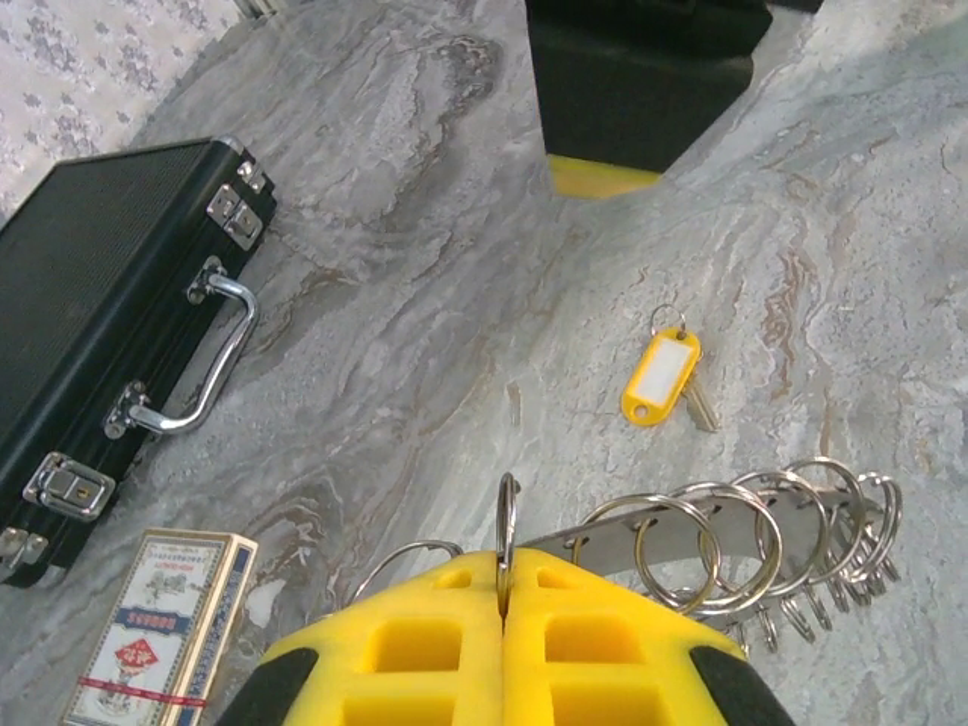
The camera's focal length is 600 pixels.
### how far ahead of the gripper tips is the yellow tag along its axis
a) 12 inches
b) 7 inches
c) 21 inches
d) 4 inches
b) 7 inches

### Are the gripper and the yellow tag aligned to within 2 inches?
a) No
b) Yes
a) No

